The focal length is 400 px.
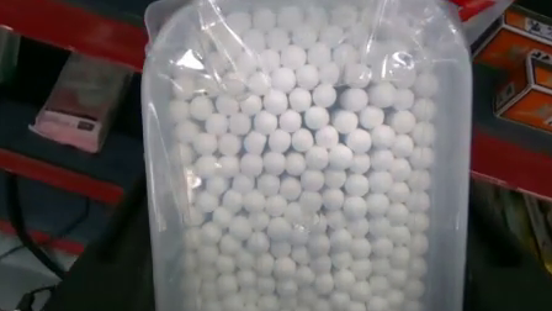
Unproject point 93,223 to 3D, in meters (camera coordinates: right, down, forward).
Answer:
(-0.492, 0.184, 1.062)

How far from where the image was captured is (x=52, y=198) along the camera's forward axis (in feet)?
3.500

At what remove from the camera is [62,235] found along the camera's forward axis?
104.2 centimetres

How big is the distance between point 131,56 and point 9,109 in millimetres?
522

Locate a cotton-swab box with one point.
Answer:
(304,170)

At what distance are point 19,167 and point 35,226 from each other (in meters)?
0.400

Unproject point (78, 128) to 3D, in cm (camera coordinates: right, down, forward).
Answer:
(-35.2, -4.7, 70.3)

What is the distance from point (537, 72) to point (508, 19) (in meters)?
0.060

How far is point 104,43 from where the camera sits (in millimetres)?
352

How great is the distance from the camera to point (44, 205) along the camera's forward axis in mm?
1057

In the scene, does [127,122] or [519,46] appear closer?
[519,46]

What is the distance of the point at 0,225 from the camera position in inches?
40.59

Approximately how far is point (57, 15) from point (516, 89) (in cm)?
39.6

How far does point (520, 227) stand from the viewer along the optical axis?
0.791 m

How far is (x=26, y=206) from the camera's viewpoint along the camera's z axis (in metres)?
1.048

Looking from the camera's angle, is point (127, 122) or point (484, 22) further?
point (127, 122)

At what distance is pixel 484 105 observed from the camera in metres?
0.369
